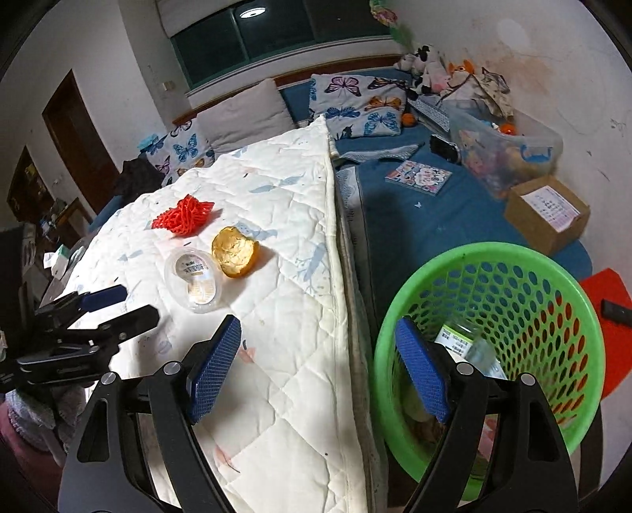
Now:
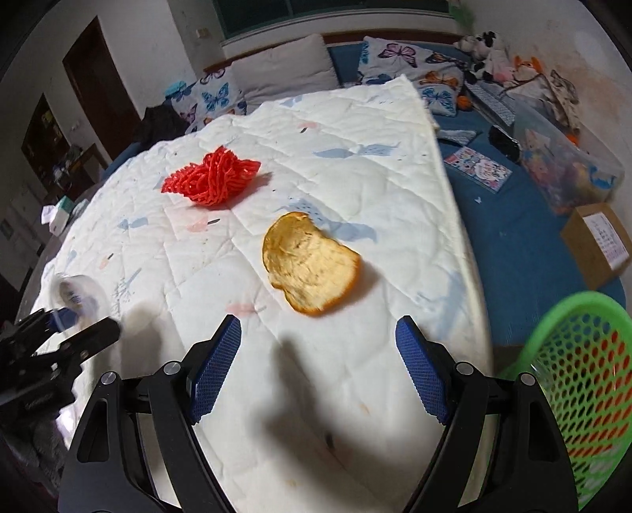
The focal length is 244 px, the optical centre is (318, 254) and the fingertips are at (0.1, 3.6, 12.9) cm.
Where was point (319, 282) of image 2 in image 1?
[243, 263]
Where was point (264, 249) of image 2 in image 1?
[212, 249]
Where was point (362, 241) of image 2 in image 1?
[269, 238]
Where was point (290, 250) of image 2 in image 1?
[228, 249]
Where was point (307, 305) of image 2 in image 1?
[233, 272]
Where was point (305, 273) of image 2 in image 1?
[236, 260]
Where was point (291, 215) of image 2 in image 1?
[226, 228]
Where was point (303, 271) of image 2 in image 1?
[235, 259]
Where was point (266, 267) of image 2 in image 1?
[214, 259]
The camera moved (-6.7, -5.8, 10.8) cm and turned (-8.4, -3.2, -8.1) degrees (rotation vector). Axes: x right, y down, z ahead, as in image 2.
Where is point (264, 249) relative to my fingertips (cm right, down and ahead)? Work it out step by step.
Same point in image 1: (212, 249)
Lens distortion: small
Without the rotation = (212, 249) rotated by (8.4, 3.2, 8.1) degrees = (230, 199)
Disparity in y = 199 - 249 = -50 px
Pixels from centre = 199 - 254 = -55 px
Depth = (focal length * move down - pixels from centre * move ahead) / disparity = (244 * (-5.8) - (-55) * 10.8) / (-50) = (-1415.2 - (-594)) / (-50) = -821.2 / (-50) = 16.4 cm
Right of the camera = (x - centre x) * depth / focal length = (264 - 318) * 16.4 / 244 = -3.6 cm
Down from the camera = (y - centre y) * depth / focal length = (249 - 254) * 16.4 / 244 = -0.3 cm
From the fingertips = (right, down, depth) - fingertips = (-3.6, -0.3, 16.4) - (0.1, 3.6, 12.9) = (-3.7, -3.9, 3.5) cm
Would the fingertips close on that exact spot? no
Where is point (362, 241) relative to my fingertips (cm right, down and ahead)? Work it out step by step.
Same point in image 1: (269, 238)
Lens distortion: small
Without the rotation = (269, 238) rotated by (8.4, 3.2, 8.1) degrees = (287, 196)
Disparity in x = 287 - 362 = -75 px
Pixels from centre = 287 - 318 = -31 px
Depth = (focal length * move right - pixels from centre * move ahead) / disparity = (244 * (-6.7) - (-31) * 10.8) / (-75) = (-1634.8 - (-334.8)) / (-75) = -1300 / (-75) = 17.3 cm
Right of the camera = (x - centre x) * depth / focal length = (362 - 318) * 17.3 / 244 = 3.1 cm
Down from the camera = (y - centre y) * depth / focal length = (241 - 254) * 17.3 / 244 = -0.9 cm
From the fingertips = (right, down, depth) - fingertips = (3.1, -0.9, 17.3) - (0.1, 3.6, 12.9) = (3.0, -4.5, 4.4) cm
Would the fingertips close on that exact spot? no
